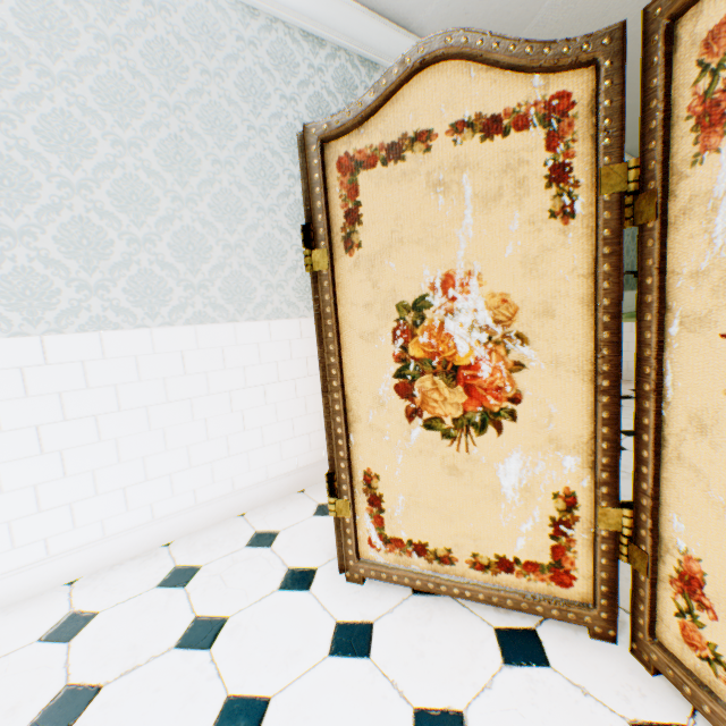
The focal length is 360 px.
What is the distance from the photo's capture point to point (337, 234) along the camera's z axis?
4.55 ft

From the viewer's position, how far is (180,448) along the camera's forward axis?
2.01 m

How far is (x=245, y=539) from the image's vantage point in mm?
1967

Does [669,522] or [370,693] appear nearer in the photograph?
[669,522]

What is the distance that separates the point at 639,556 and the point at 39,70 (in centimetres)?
296

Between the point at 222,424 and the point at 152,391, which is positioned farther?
the point at 222,424

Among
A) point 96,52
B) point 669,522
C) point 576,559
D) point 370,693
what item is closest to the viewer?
point 669,522

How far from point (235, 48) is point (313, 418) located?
7.40 feet

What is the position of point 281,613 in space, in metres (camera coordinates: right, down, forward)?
(-0.32, 1.00, 1.45)

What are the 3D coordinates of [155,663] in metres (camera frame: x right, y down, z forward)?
(-0.73, 1.05, 1.28)

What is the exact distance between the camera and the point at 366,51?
257cm

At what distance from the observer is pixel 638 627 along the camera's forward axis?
114 cm

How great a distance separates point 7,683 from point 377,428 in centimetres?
154

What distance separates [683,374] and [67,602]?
246 cm

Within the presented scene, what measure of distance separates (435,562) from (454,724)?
1.57ft

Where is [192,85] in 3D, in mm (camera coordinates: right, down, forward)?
(-917, -1489, 1949)

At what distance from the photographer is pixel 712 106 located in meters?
0.81

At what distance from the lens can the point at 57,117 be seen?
1627 mm

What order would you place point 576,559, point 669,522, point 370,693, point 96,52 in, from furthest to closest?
point 96,52, point 576,559, point 370,693, point 669,522

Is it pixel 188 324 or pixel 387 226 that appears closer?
pixel 387 226

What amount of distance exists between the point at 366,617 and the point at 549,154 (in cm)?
172

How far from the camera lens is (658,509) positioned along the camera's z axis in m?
1.05

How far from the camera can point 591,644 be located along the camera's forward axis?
1.21 meters
